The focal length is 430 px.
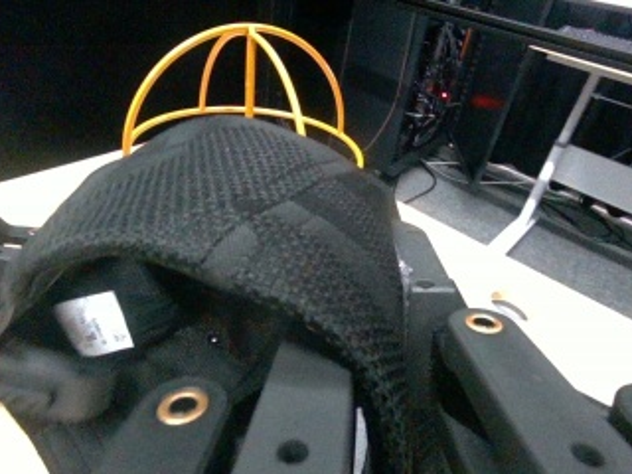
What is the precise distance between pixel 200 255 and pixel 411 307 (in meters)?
0.040

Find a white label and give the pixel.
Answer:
[95, 320]

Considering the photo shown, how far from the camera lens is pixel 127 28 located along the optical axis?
1.178m

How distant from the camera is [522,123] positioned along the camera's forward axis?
1.993 meters

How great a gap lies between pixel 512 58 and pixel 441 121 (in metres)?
0.532

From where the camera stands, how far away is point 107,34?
3.776 ft

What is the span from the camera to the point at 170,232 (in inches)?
2.74

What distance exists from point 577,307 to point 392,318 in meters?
0.507

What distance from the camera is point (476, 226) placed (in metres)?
1.751

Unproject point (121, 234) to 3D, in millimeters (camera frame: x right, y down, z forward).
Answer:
(-31, 0, 71)

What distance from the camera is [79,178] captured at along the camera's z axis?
0.568 m

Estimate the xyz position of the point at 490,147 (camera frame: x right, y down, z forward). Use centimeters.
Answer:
(68.6, -35.2, 165.2)

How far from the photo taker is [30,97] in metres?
1.091

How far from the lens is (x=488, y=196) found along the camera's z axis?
6.491 feet

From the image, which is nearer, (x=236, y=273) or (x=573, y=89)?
(x=236, y=273)

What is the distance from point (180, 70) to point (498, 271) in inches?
47.93

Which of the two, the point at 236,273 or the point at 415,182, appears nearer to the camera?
the point at 236,273

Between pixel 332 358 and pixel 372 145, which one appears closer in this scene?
pixel 332 358
